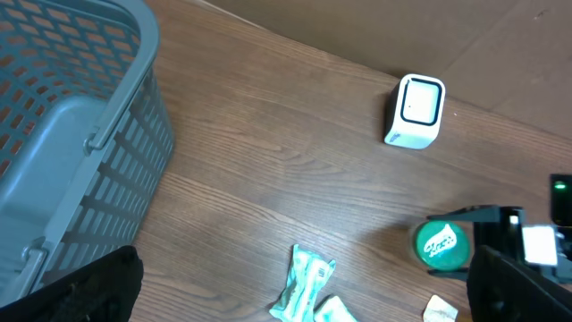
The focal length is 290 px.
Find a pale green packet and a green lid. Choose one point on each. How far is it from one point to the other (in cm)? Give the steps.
Pale green packet: pixel (310, 272), depth ≈ 47.6 cm
Green lid: pixel (441, 245), depth ≈ 38.7 cm
Gap across the image ≈ 18.3 cm
Depth gap = 47.6 − 38.7 = 8.9 cm
Distance = √(gap across the image² + depth gap²) = √(18.3² + 8.9²) = 20.3 cm
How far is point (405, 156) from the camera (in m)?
0.593
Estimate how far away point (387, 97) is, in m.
0.634
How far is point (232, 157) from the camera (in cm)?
55.3
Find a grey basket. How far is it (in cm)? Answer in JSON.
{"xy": [82, 63], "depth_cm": 44.0}
